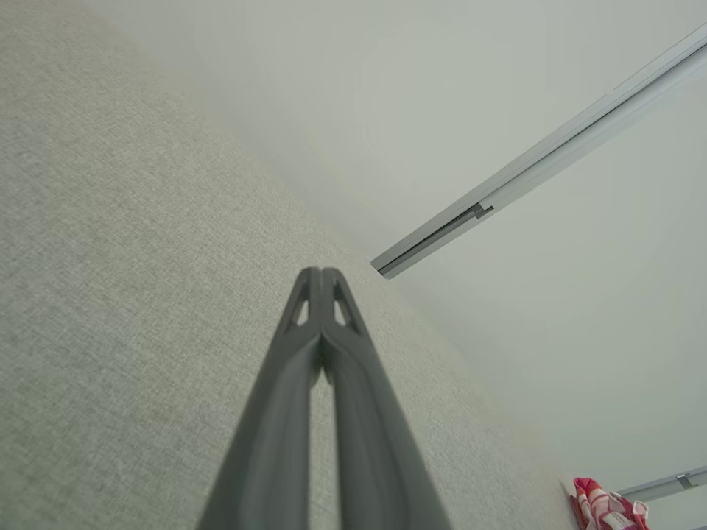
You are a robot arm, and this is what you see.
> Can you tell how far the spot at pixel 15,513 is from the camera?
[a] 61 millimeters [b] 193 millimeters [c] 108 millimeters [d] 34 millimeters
[c] 108 millimeters
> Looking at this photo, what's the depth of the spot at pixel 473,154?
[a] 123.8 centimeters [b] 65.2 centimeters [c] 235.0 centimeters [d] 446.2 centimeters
[b] 65.2 centimeters
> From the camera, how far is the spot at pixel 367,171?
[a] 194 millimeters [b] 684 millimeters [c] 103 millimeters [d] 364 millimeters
[b] 684 millimeters
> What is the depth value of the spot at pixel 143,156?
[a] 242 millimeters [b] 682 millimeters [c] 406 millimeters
[a] 242 millimeters
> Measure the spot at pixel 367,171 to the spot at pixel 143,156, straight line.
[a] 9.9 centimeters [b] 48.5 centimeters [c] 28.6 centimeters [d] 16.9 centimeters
[b] 48.5 centimeters
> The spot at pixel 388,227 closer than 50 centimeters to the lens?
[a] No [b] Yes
[a] No
